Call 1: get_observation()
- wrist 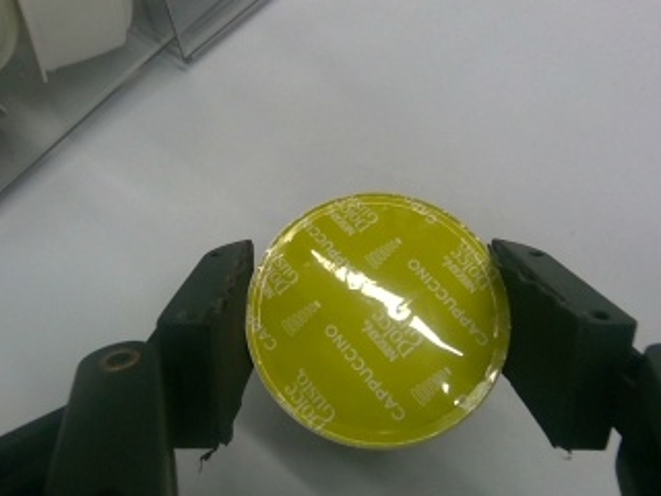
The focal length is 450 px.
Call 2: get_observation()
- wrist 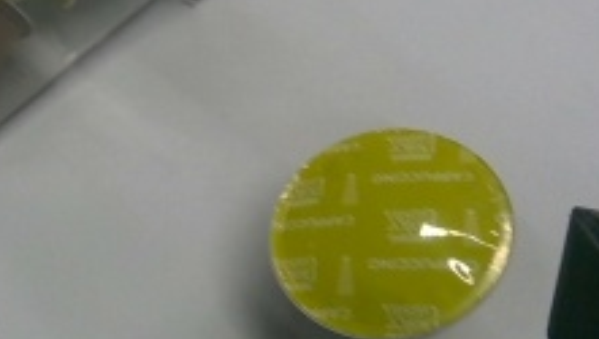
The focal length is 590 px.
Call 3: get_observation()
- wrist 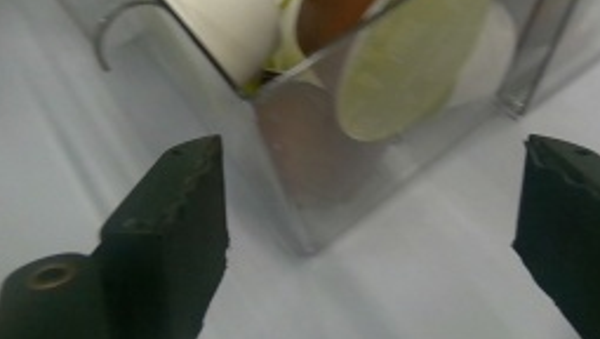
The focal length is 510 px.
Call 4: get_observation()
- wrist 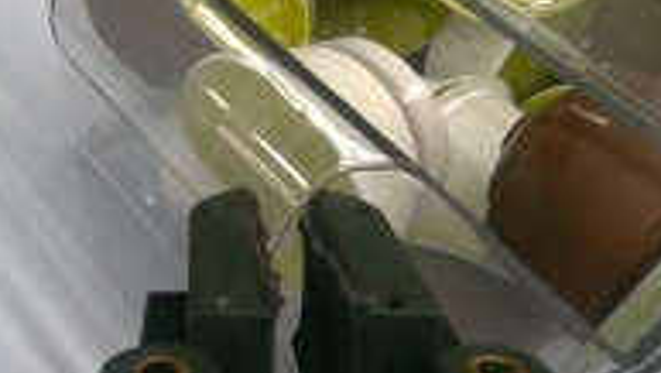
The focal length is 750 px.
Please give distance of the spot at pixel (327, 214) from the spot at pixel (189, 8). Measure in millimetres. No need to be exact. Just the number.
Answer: 54
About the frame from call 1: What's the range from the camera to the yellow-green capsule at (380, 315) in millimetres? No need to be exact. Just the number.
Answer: 87
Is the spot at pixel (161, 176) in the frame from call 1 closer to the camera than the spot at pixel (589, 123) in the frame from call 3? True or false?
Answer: True.
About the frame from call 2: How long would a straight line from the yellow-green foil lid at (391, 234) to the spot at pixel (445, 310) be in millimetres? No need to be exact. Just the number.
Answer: 20
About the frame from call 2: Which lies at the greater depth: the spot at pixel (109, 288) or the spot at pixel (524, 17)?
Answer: spot at pixel (524, 17)
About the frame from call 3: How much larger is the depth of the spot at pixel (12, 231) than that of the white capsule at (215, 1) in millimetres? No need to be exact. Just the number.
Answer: 63
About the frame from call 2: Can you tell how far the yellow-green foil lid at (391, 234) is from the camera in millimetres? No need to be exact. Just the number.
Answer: 133
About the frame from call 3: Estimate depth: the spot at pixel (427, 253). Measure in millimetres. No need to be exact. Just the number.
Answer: 177
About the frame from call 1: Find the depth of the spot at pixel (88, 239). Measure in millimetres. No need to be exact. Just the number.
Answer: 137
